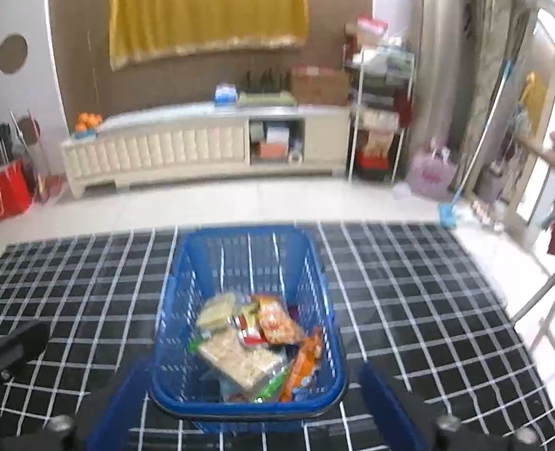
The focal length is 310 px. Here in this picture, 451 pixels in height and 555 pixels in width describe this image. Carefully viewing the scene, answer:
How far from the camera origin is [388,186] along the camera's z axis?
72.45 inches

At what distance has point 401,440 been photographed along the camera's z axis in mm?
75

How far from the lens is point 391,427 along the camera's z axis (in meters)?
0.084

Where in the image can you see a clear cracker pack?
[241,359]

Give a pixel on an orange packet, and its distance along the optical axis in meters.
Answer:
[306, 359], 0.284 meters

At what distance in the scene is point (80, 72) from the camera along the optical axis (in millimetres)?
1574

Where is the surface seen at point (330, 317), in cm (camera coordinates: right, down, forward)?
(5.3, 9.0, 29.3)

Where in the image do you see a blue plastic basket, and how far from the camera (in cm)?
(171, 296), 31.2 cm

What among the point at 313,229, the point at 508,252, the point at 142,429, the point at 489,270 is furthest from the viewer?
the point at 508,252

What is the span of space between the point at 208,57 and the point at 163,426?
75.95 inches

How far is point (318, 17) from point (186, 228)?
171.1 cm

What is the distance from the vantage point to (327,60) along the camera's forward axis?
1783mm

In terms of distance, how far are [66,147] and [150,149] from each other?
54.8 cm

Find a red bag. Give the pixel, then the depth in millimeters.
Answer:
(0, 190), 1430 millimeters

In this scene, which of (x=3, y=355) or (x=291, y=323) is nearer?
(x=3, y=355)

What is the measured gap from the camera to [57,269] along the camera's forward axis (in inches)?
20.59

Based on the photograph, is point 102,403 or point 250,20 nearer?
point 102,403

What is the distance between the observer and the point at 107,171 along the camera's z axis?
164.8cm

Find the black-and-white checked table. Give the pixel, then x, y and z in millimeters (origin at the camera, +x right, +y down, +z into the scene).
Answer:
[401, 317], at (203, 141, 454)

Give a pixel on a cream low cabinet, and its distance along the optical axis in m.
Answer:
(202, 149), 1.688 m

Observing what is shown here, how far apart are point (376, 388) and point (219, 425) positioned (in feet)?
0.864

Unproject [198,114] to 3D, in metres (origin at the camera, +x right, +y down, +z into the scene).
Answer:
(-0.422, -0.632, 1.602)

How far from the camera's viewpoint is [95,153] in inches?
61.57
